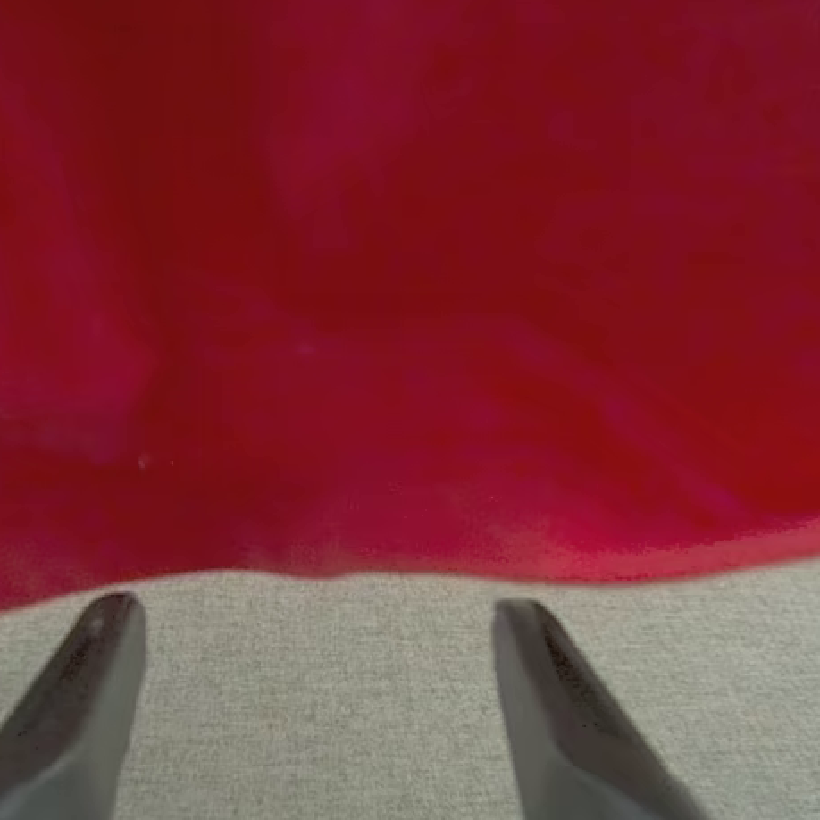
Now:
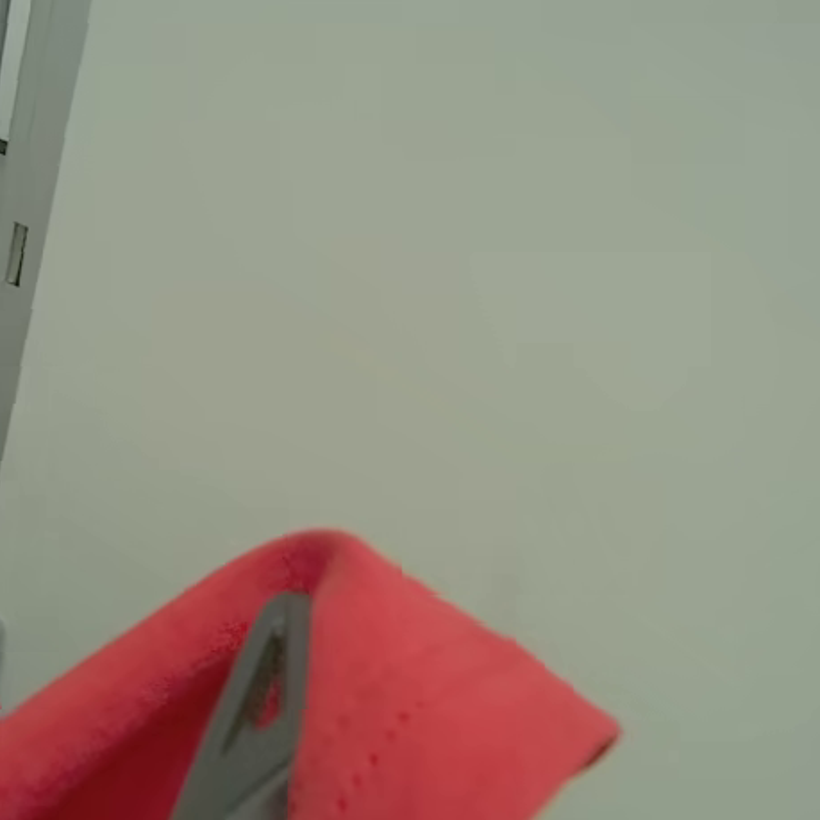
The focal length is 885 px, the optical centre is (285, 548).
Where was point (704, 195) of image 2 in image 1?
out of view
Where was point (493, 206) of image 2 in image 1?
out of view
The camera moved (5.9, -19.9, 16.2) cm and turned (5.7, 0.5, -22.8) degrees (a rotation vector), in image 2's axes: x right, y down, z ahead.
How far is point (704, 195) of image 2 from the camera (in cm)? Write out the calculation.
Same point in image 1: out of view, so can't triangulate
Depth ≈ 43.1 cm
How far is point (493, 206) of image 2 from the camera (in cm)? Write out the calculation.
Same point in image 1: out of view, so can't triangulate
Depth ≈ 44.8 cm
